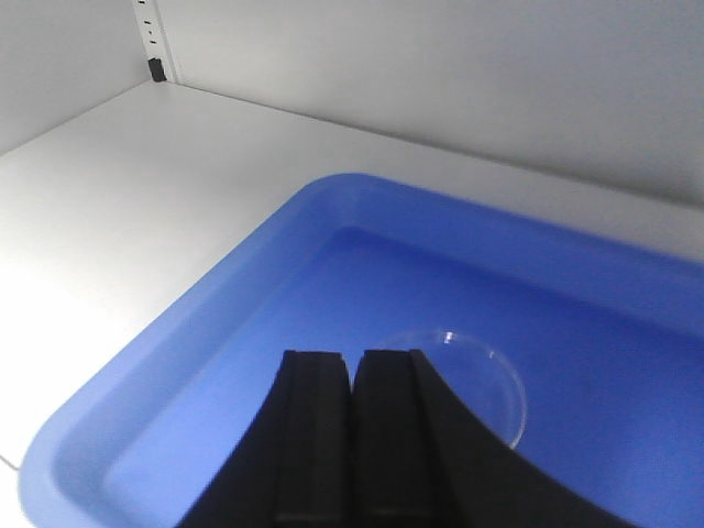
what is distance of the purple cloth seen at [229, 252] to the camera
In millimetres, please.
not in this picture
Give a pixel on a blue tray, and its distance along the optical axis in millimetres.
[221, 364], 291 mm
